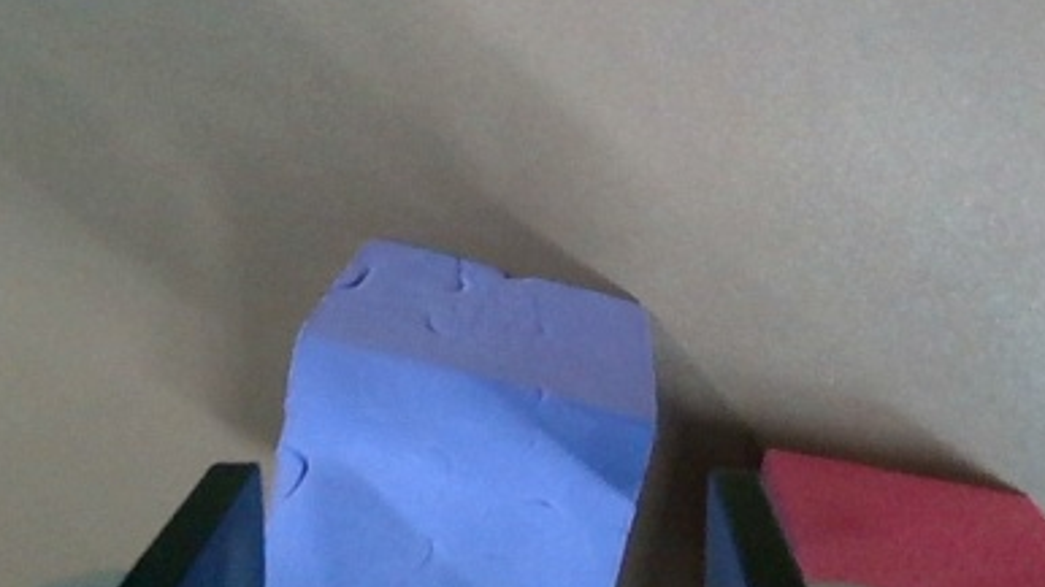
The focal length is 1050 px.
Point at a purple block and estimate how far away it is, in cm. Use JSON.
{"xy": [472, 407], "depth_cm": 16.4}
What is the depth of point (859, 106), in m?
0.214
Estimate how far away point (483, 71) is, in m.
0.215
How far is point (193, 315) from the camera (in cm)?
22.7
